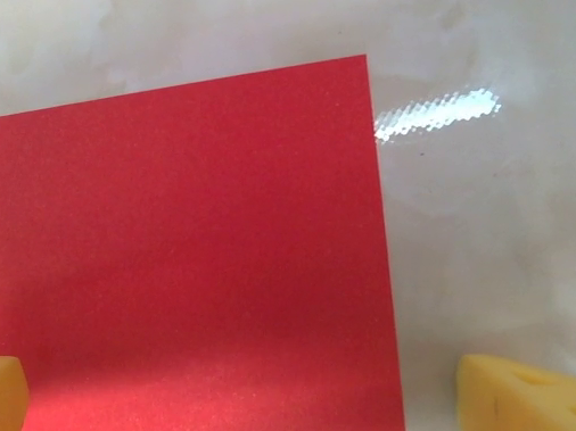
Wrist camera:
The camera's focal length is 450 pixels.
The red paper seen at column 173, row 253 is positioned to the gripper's left.
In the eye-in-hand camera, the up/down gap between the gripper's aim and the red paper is 2cm up.
